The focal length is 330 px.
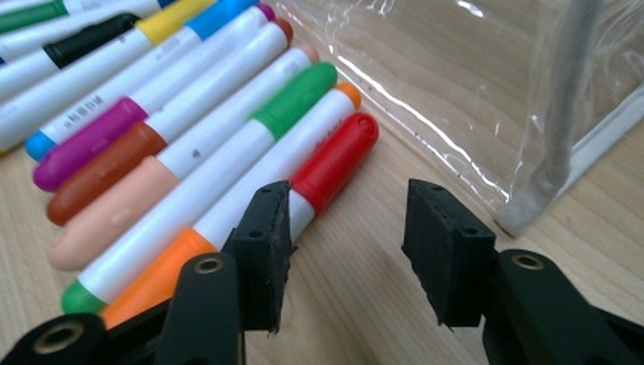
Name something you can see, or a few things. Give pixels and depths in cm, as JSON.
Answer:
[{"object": "red-capped marker", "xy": [334, 163], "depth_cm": 12.5}]

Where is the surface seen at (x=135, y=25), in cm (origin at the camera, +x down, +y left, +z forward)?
(-8.2, 9.6, 17.0)

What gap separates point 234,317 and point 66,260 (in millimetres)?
92

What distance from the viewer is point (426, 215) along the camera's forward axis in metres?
0.081

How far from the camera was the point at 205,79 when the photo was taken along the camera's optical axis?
0.487 feet

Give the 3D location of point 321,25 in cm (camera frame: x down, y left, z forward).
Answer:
(-8.9, 0.0, 18.7)

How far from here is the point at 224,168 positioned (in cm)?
12.5

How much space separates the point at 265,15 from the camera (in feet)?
0.564

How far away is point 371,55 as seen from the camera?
173 mm

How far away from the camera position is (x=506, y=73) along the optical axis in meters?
0.164

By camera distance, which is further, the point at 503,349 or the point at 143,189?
the point at 143,189

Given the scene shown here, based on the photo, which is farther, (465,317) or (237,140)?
(237,140)

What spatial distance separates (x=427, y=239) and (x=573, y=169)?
0.095 meters

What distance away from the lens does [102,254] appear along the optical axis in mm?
109

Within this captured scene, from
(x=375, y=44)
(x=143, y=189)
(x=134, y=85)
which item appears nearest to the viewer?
(x=143, y=189)

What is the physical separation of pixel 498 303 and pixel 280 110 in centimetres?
10.4

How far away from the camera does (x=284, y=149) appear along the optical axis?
128mm

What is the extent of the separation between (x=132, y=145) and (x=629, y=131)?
0.688ft
